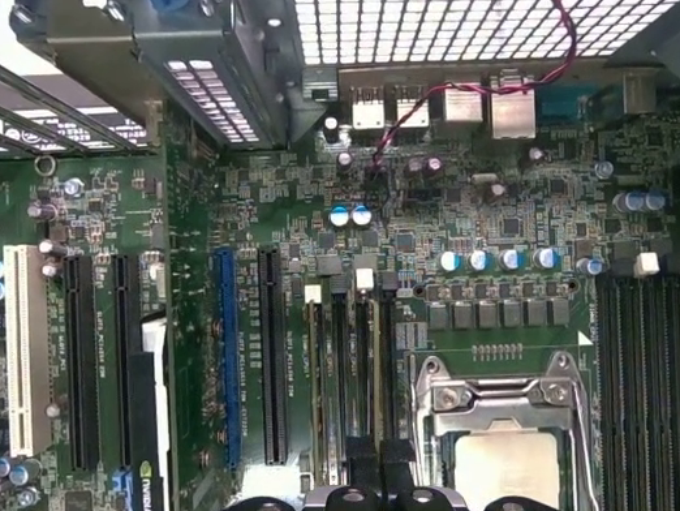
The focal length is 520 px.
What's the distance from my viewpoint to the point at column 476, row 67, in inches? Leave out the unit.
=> 7.5
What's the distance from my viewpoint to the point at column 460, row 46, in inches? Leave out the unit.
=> 6.8
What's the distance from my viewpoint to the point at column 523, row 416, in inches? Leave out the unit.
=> 8.4
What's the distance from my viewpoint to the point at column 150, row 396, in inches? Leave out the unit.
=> 6.0
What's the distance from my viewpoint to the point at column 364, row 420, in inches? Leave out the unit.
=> 8.5
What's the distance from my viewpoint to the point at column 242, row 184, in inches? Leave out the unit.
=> 8.8
